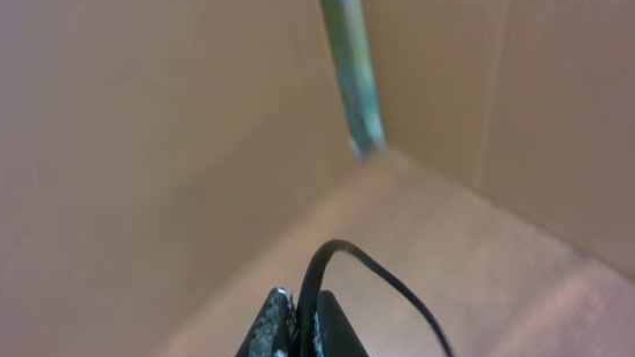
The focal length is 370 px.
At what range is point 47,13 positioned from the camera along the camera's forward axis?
333mm

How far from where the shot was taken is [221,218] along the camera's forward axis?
0.581 meters

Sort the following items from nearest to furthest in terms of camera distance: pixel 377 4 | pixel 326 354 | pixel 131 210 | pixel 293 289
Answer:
1. pixel 326 354
2. pixel 131 210
3. pixel 377 4
4. pixel 293 289

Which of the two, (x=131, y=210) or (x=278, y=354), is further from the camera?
(x=131, y=210)

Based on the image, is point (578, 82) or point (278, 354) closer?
point (278, 354)

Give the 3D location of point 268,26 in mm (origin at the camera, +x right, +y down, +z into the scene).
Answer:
(-65, -201, 488)

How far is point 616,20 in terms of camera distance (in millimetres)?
321

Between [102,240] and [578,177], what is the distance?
1.959ft

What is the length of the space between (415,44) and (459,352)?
0.429 meters

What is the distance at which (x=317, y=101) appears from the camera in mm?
608

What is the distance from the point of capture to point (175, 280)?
1.886 ft

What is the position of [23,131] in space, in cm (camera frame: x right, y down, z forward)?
(-29.0, -4.6, 35.9)

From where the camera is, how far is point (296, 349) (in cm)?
7.9

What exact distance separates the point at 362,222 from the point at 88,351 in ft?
1.518

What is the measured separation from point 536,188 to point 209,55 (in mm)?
478

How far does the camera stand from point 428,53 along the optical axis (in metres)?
0.514

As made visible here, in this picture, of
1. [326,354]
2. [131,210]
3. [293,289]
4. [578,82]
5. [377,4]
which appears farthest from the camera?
[293,289]

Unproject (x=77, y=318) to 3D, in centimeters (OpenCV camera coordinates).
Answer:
(-31.9, 18.6, 49.0)

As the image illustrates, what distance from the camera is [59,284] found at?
0.452m

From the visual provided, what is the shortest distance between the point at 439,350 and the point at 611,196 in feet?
0.952

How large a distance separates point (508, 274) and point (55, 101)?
61.3cm

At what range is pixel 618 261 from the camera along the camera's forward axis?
19.72 inches

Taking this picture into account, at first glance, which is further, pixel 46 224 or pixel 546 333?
pixel 546 333
